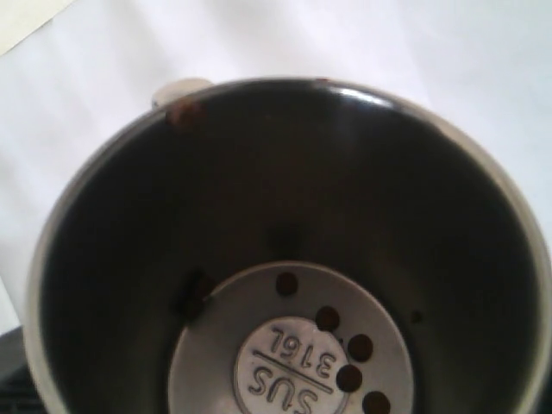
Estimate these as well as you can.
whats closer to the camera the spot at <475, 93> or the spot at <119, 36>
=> The spot at <475, 93>.
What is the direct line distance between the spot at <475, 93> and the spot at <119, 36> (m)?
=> 0.377 m.
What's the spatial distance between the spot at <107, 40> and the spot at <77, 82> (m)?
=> 0.063 m.
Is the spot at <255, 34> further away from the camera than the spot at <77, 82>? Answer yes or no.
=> No.
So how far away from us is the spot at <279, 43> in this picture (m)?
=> 0.430 m.
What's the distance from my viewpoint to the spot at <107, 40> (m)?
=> 0.485 m.
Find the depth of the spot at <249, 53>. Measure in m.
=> 0.441 m.
